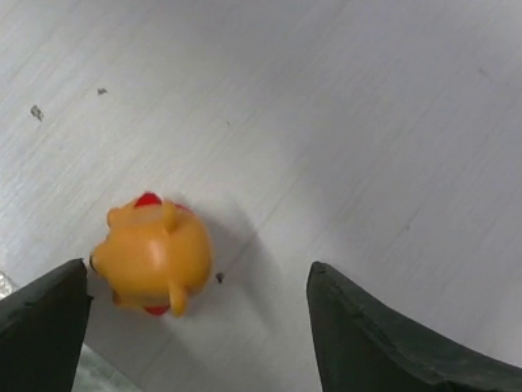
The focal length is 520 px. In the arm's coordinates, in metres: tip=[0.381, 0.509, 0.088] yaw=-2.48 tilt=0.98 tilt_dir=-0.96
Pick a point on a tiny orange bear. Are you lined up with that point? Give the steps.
Tiny orange bear: pixel (154, 255)
Where the gripper would land, going straight down: (196, 274)
Gap right in the picture ≈ -0.011 m
Gap up in the picture ≈ 0.006 m
Picture right, in the arm's axes = (cos(yaw), sin(yaw)) = (cos(-2.48), sin(-2.48)) = (-0.789, -0.614)
Picture up, in the arm's axes = (-sin(yaw), cos(yaw)) = (0.614, -0.789)
Move = gap right × picture right + gap up × picture up = -0.011 × (-0.789, -0.614) + 0.006 × (0.614, -0.789) = (0.012, 0.002) m
Goal = tip + move = (0.381, 0.509) + (0.012, 0.002) = (0.393, 0.511) m
Distance to move = √(0.012² + 0.002²) = 0.012 m
Lined up (within 0.02 m)? 0.012 < 0.02, so yes
